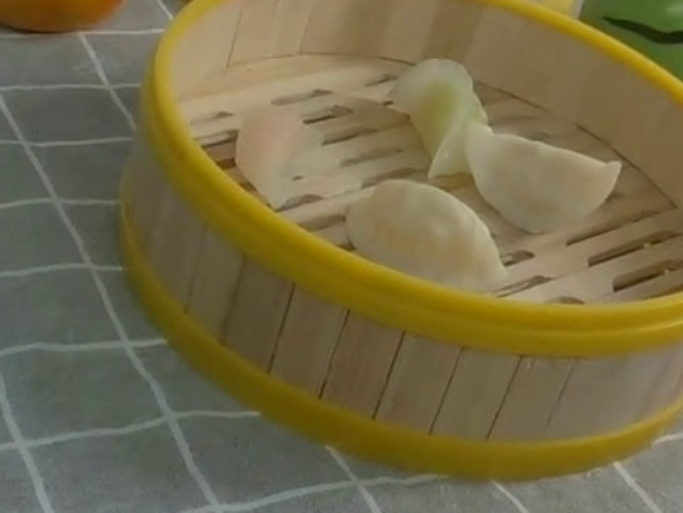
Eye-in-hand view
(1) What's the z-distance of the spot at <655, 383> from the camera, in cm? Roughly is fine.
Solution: Somewhere near 50 cm.
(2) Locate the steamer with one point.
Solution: <441, 321>
